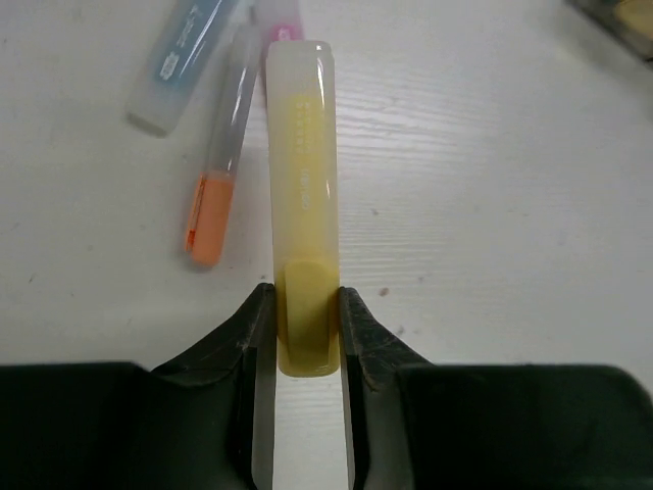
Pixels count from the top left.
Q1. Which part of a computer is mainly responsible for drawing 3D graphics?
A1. The graphics card (GPU)

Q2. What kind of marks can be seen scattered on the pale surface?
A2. The pale surface has a few small dark or brownish specks on it.

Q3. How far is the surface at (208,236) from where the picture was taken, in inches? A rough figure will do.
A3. 8 inches or so.

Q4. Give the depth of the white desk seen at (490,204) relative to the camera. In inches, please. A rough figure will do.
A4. Roughly 10 inches from the viewpoint.

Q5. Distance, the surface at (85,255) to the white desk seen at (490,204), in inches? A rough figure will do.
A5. Roughly 9 inches.

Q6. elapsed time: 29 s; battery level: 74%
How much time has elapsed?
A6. 29 seconds

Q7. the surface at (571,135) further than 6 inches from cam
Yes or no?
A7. yes

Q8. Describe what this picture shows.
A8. A dark two-fingered gripper holds a yellow highlighter-like pen above a whitish surface, with blue, orange and pink pens lying nearby.

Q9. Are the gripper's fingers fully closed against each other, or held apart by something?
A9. The fingers are held slightly apart, closed around an object.

